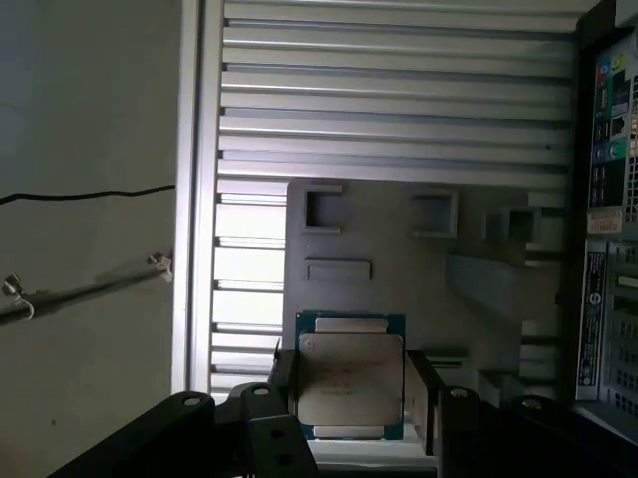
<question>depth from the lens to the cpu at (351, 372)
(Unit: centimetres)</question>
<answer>about 15.9 cm</answer>
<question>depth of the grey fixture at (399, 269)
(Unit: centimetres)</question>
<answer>about 35.6 cm</answer>
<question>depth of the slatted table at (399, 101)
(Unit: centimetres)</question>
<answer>about 35.7 cm</answer>
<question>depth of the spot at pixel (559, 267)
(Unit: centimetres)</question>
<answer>about 36.2 cm</answer>
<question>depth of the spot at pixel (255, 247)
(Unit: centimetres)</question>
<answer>about 36.3 cm</answer>
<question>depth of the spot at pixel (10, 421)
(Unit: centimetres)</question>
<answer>about 123.8 cm</answer>
